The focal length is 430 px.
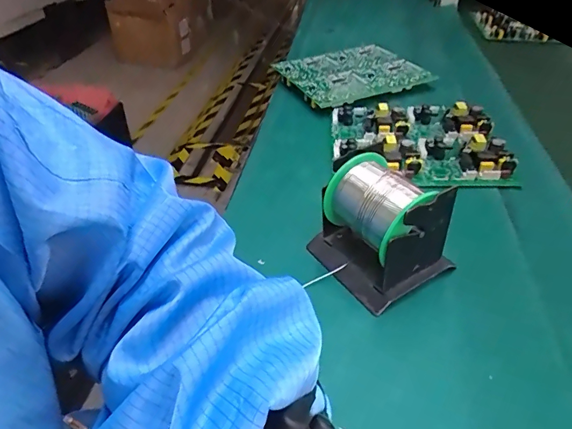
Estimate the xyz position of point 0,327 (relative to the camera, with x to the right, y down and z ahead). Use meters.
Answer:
(-0.143, 0.057, 0.214)

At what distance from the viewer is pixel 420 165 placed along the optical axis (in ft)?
1.477

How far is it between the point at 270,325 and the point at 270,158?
29.7 centimetres

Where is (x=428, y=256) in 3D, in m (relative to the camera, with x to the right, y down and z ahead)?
(0.112, 0.033, 0.337)

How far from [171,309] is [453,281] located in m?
0.233

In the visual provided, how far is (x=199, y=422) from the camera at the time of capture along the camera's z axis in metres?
0.198

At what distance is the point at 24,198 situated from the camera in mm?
196

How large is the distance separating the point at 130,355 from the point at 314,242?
0.189m

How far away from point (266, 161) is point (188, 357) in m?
0.334

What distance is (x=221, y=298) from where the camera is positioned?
25.8cm

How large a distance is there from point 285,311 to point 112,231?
10.5 centimetres

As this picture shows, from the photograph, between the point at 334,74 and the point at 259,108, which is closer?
the point at 334,74

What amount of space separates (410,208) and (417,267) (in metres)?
0.069

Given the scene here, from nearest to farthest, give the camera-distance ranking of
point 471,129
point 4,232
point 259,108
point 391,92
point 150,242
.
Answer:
point 4,232 → point 150,242 → point 471,129 → point 391,92 → point 259,108

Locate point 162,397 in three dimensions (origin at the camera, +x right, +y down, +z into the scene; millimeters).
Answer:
(-57, 84, 197)

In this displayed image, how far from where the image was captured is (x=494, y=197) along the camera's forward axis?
0.442 meters

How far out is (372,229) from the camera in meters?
0.326

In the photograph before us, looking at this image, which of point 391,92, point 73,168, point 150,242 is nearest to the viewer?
point 73,168

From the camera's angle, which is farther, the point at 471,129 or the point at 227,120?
the point at 227,120

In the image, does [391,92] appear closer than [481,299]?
No

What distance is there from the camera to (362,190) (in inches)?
13.32

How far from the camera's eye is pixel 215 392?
0.207 meters

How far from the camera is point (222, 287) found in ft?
0.834
